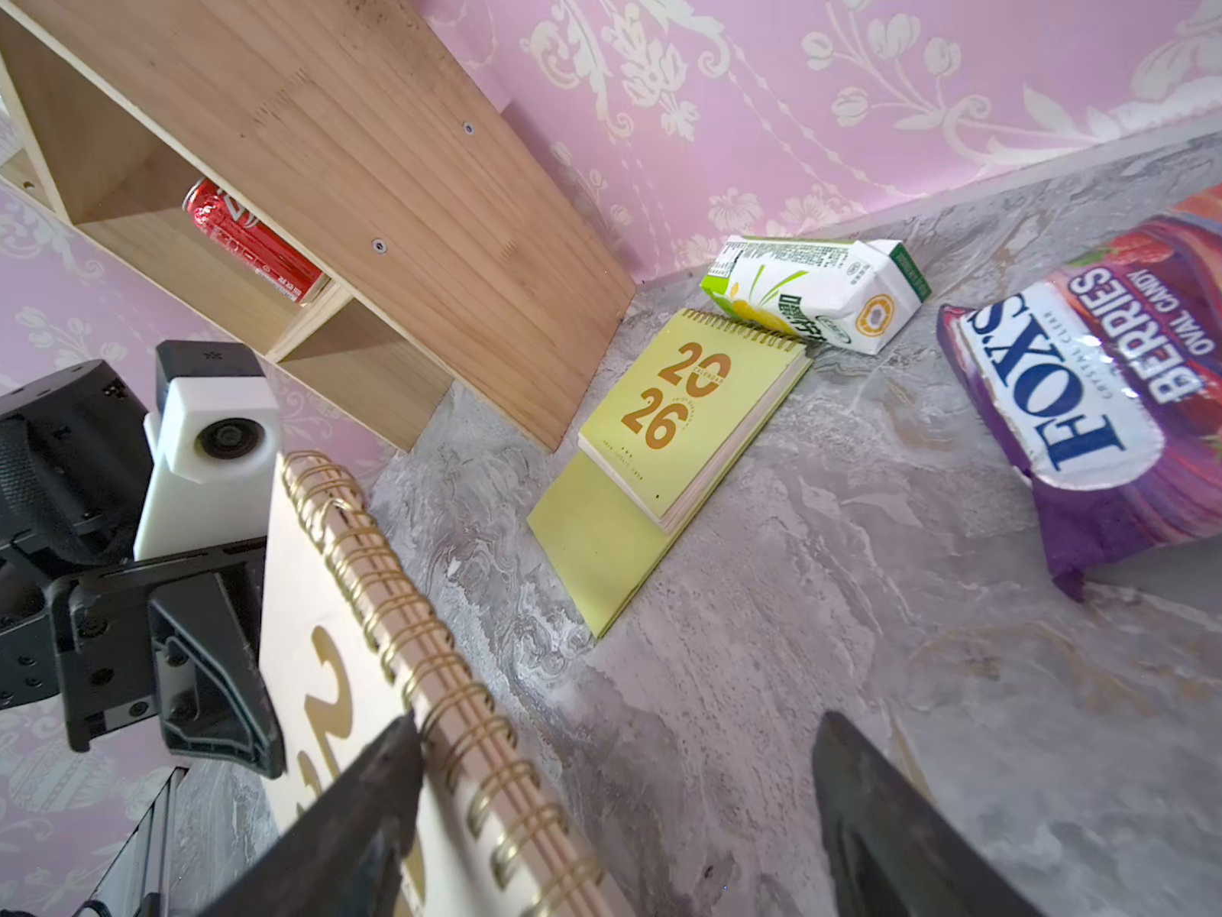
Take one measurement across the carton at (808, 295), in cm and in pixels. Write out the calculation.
Actual span ≈ 13.9 cm
Opposite edges: (706, 293), (927, 299)
Apparent span = √((927 − 706)² + (299 − 293)²) = 221 px
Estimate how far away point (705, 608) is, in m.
0.280
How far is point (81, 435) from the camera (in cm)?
22.3
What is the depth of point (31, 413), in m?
0.208
